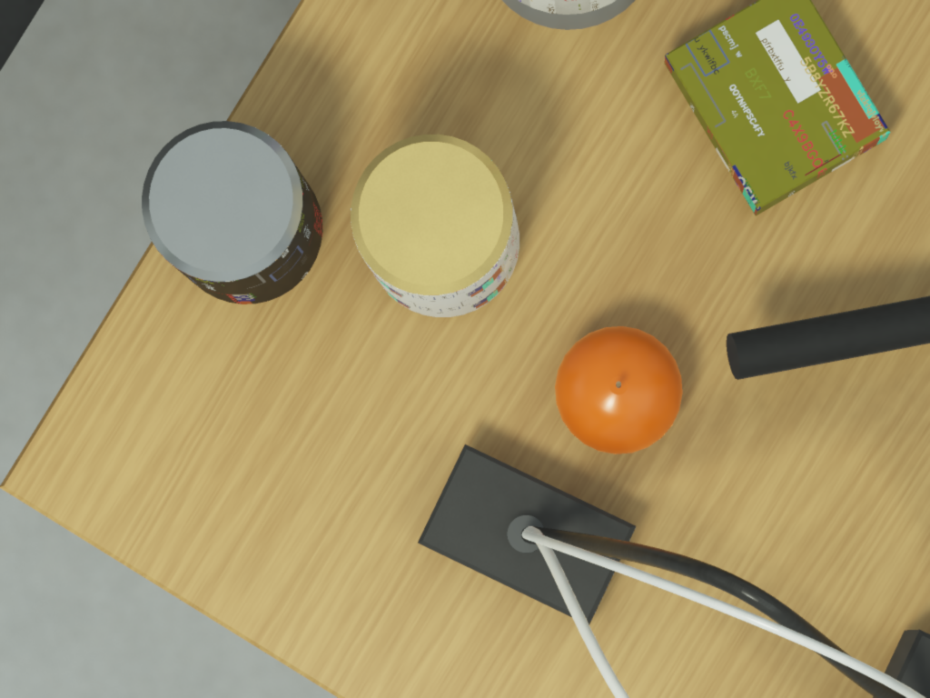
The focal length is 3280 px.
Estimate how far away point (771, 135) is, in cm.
157.1
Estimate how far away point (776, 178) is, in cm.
156.9
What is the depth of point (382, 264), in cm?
149.0
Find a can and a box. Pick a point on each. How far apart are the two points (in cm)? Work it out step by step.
Can: pixel (232, 213), depth: about 149.5 cm
Box: pixel (776, 98), depth: about 157.3 cm
Offset in the image plane: about 26.2 cm
Depth offset = 157.3 - 149.5 = 7.8 cm
Distance = sqrt(offset in the image plane^2 + depth offset^2) = sqrt(26.2^2 + 7.8^2) = 27.3 cm
